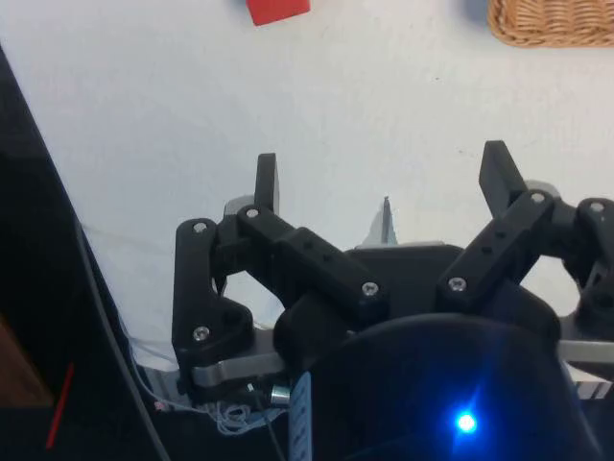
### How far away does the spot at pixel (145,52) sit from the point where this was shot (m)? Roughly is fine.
0.57 meters

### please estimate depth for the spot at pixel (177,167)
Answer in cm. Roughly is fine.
67 centimeters

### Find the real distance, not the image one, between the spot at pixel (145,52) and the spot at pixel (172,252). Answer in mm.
286 millimeters

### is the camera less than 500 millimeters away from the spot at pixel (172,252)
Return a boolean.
False

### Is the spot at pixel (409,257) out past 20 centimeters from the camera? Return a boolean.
False

